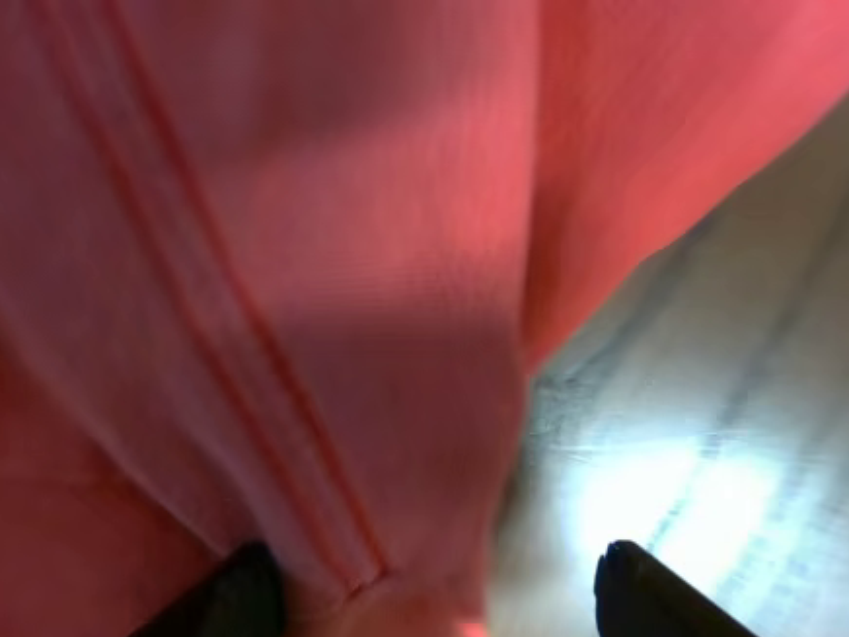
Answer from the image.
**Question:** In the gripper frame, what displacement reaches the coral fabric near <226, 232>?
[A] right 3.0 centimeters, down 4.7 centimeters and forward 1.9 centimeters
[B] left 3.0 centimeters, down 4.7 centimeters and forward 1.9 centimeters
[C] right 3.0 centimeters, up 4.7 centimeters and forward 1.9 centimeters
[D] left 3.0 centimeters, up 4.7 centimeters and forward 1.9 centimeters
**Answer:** [D] left 3.0 centimeters, up 4.7 centimeters and forward 1.9 centimeters

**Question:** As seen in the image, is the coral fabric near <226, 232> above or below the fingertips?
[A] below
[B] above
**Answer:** [B] above

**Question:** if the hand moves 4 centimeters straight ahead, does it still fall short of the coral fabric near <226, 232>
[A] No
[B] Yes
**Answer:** [A] No

